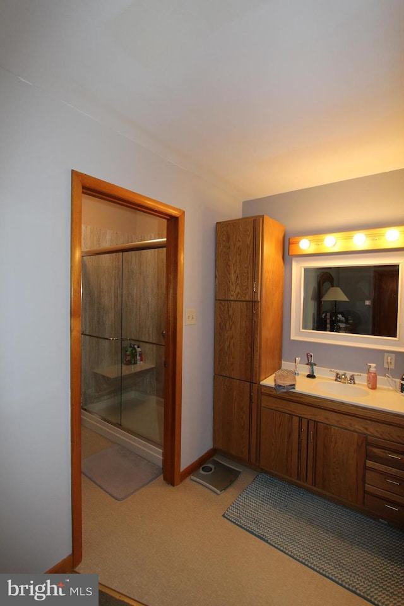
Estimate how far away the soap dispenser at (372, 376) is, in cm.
226.6
